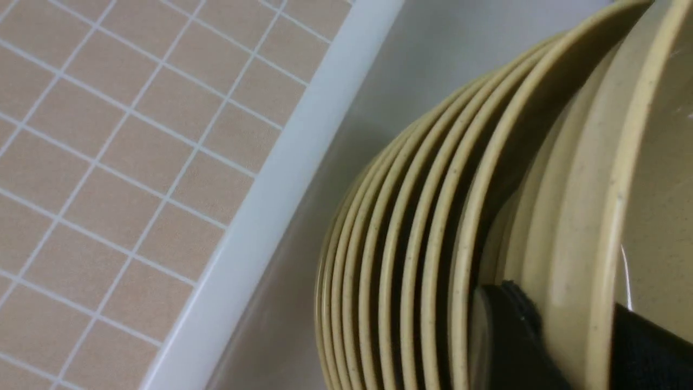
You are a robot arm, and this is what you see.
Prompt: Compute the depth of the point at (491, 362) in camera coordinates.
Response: about 0.089 meters

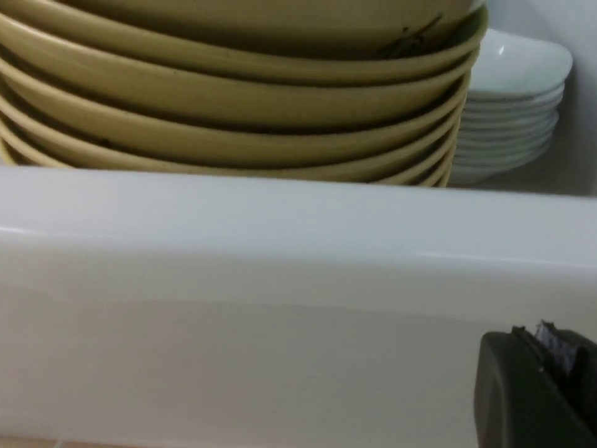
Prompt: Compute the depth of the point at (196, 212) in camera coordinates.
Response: about 0.133 meters

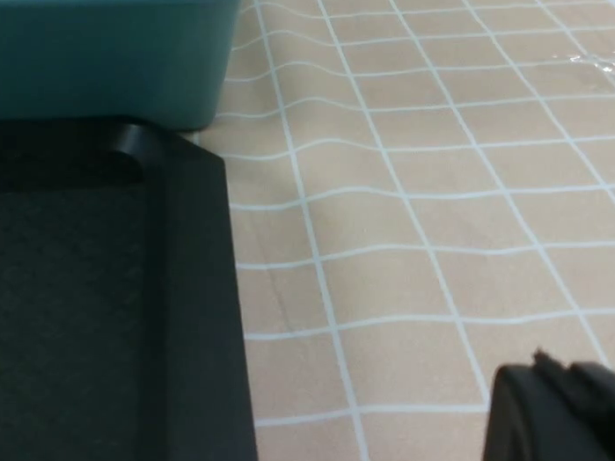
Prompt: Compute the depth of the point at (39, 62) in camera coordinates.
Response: about 0.362 meters

